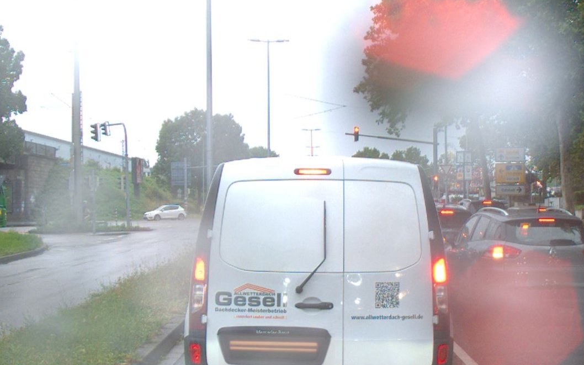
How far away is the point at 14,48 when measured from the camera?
34.2 m

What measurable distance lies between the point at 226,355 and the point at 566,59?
1007 inches

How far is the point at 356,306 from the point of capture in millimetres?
5438

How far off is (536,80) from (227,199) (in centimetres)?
2939

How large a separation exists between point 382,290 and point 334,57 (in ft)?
4.59

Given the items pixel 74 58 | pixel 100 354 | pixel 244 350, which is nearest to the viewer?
pixel 244 350

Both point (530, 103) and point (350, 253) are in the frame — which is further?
point (530, 103)

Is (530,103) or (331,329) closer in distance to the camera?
(331,329)

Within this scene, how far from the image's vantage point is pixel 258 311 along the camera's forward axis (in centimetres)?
542

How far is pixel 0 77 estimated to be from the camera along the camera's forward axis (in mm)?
32039

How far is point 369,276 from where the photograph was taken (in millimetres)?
5463

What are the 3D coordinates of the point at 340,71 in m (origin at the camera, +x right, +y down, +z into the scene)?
(0.30, -0.66, 5.54)

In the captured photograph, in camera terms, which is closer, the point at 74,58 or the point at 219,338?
the point at 219,338

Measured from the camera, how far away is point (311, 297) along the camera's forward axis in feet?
17.9

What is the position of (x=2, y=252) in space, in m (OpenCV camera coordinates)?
(-9.17, 2.10, 28.73)

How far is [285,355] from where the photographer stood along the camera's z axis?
5.43 meters

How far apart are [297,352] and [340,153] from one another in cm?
121

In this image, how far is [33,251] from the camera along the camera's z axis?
31.4 m

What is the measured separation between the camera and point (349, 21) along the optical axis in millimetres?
5489

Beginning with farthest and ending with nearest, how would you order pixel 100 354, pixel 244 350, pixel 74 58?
1. pixel 74 58
2. pixel 100 354
3. pixel 244 350

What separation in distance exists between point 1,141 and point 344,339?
28161 millimetres

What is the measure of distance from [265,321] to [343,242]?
67cm

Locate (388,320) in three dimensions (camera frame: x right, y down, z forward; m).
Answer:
(0.60, 0.81, 5.47)
